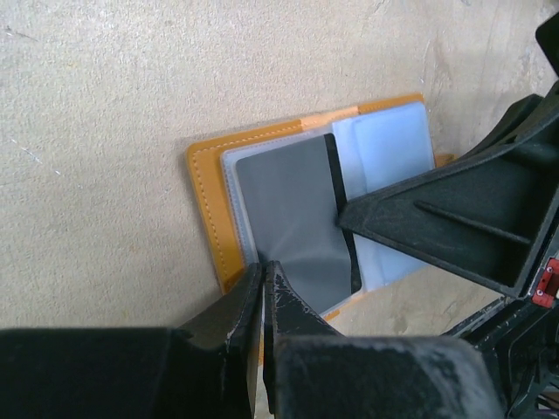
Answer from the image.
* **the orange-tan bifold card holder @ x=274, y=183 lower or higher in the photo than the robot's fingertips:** higher
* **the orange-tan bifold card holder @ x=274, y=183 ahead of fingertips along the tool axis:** 3.1cm
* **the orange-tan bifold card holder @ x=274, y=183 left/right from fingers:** right: 0.4cm
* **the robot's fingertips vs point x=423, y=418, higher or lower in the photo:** higher
